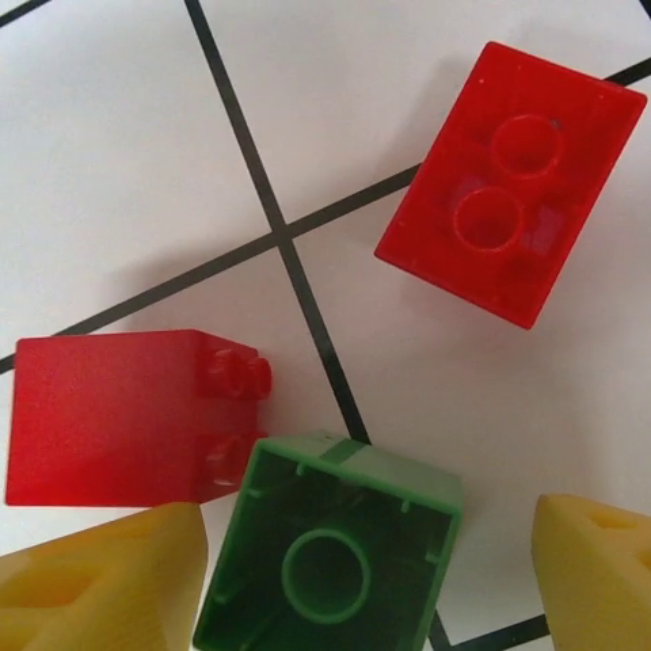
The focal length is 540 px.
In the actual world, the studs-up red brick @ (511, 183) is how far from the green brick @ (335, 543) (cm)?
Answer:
7.0 cm or so.
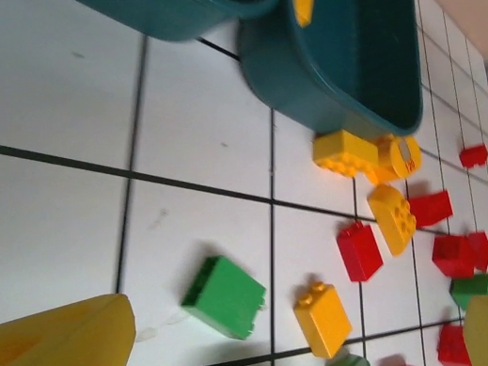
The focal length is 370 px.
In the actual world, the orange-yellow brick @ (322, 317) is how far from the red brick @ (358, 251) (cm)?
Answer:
6.6 cm or so.
